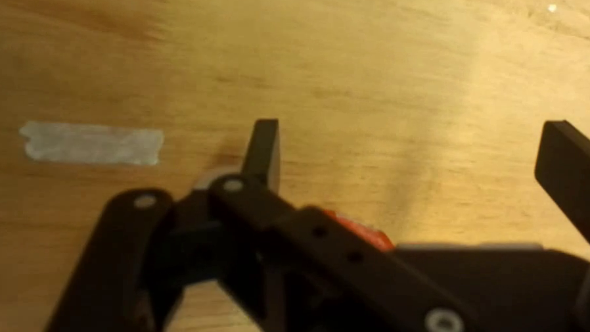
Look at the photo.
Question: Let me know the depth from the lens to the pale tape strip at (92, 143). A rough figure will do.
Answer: approximately 16cm

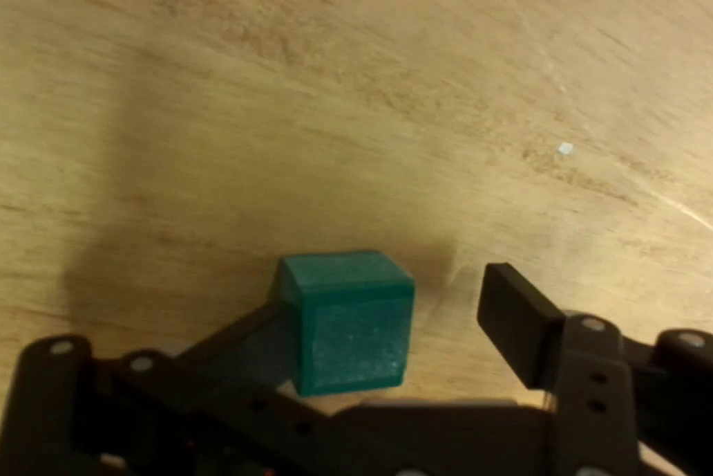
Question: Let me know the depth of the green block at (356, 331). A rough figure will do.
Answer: approximately 14cm

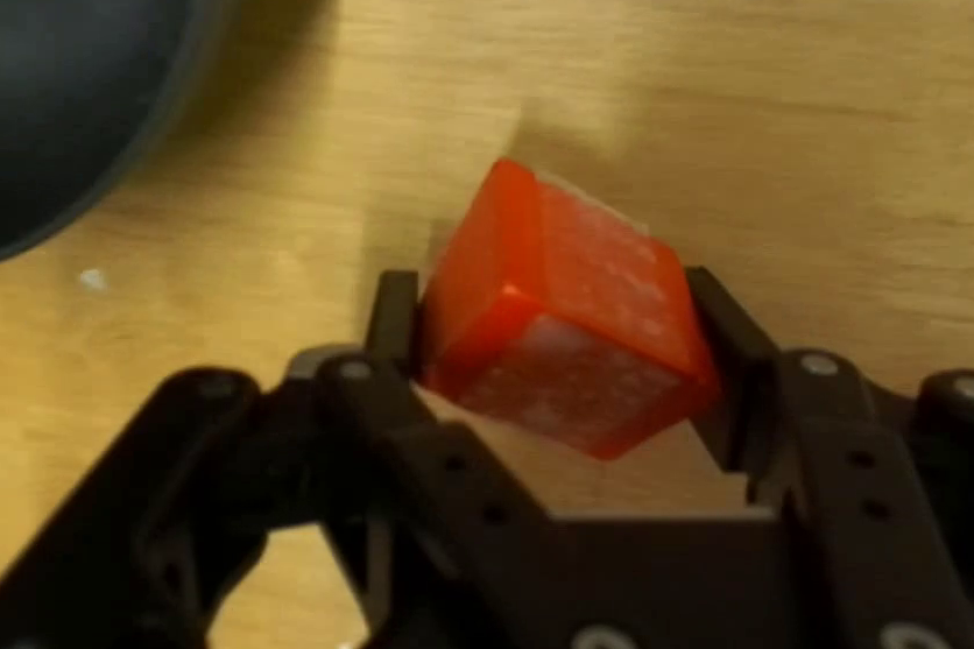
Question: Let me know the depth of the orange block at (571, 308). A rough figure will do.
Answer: approximately 13cm

